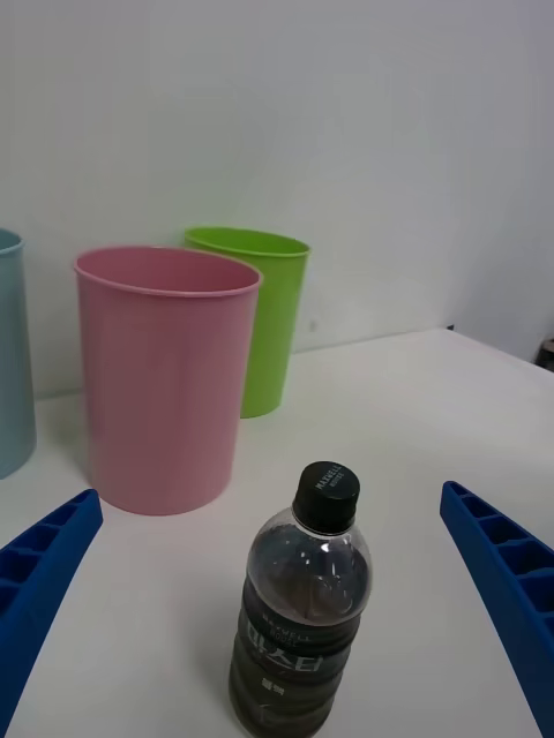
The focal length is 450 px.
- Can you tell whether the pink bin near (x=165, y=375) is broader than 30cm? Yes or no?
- no
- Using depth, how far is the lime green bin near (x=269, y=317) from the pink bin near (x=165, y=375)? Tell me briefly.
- Around 21.6cm, point to point.
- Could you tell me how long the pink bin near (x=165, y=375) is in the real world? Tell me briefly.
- I'd say 27.0cm.
